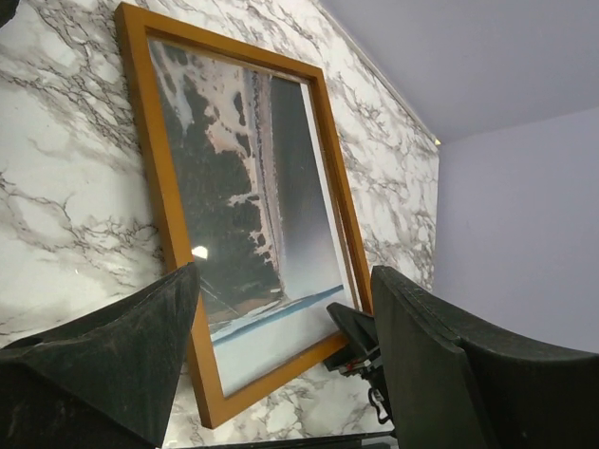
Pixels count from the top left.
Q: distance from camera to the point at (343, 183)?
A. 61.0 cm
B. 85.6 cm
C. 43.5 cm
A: A
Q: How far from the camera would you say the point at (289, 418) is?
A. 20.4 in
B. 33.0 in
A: A
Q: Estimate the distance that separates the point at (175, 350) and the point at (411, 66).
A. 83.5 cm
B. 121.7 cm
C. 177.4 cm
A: A
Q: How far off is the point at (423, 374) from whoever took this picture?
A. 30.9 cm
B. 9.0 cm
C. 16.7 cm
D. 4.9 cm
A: B
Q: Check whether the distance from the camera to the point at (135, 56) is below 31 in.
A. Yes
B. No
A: A
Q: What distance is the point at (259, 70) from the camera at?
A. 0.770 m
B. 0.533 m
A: B
